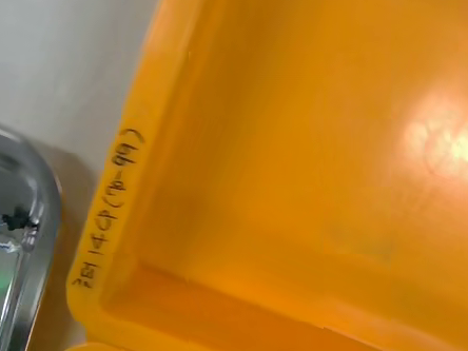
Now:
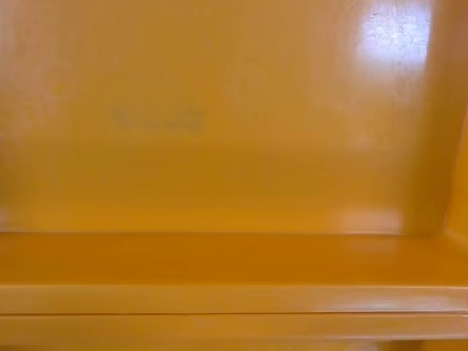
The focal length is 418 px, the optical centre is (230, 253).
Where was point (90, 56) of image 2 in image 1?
[333, 178]
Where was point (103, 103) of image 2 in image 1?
[324, 216]
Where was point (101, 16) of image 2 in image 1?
[358, 153]
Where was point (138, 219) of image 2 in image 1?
[302, 312]
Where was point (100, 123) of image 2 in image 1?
[313, 230]
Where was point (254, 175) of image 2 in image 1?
[409, 311]
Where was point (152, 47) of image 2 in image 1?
[384, 191]
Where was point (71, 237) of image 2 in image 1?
[244, 308]
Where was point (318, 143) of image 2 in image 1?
out of view
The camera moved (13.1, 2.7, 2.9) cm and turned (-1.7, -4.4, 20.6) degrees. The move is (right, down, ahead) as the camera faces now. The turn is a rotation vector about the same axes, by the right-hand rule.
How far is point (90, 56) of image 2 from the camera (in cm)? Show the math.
Same point in image 1: (333, 178)
Lens distortion: small
Without the rotation = (333, 178) rotated by (1.7, 4.4, -20.6) degrees = (331, 126)
Disparity in x = 331 - 90 = 241 px
Pixels from centre = 331 - 230 = 101 px
Depth = (focal length * move right - pixels from centre * move ahead) / disparity = (418 * 13.1 - 101 * 2.9) / 241 = (5475.8 - 292.9) / 241 = 5182.9 / 241 = 21.5 cm
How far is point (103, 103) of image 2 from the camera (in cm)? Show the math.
Same point in image 1: (324, 216)
Lens distortion: small
Without the rotation = (324, 216) rotated by (1.7, 4.4, -20.6) degrees = (336, 166)
Disparity in x = 336 - 103 = 233 px
Pixels from centre = 336 - 230 = 106 px
Depth = (focal length * move right - pixels from centre * move ahead) / disparity = (418 * 13.1 - 106 * 2.9) / 233 = (5475.8 - 307.4) / 233 = 5168.4 / 233 = 22.2 cm
